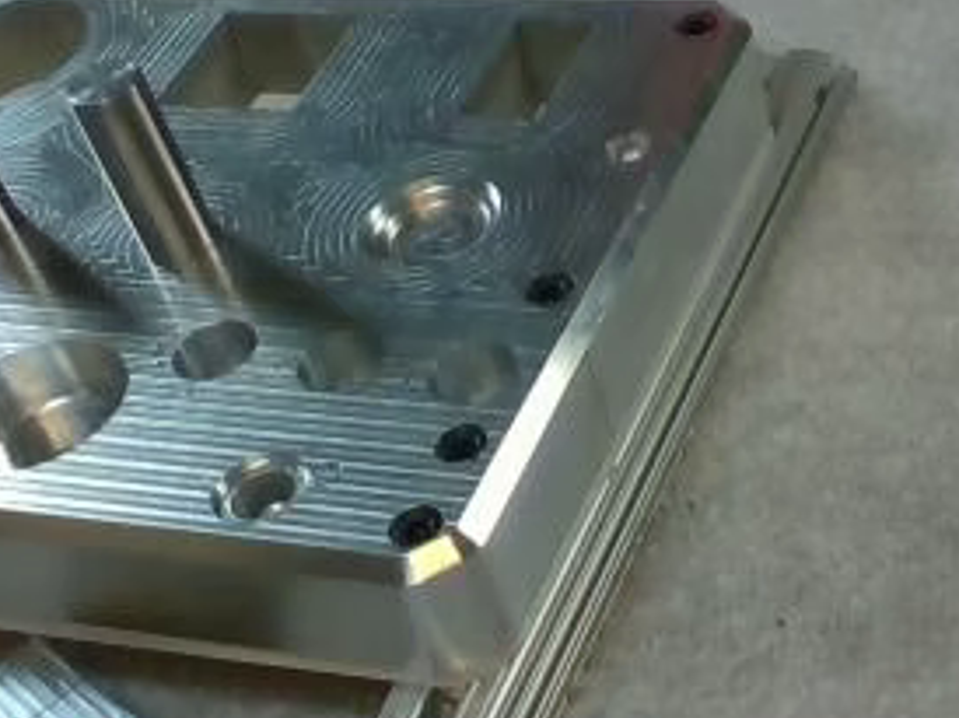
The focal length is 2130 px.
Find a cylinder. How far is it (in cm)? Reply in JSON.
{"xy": [117, 110], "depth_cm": 45.1}
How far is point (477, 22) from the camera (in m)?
0.520
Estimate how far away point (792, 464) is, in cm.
47.0
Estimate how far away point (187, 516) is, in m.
0.413
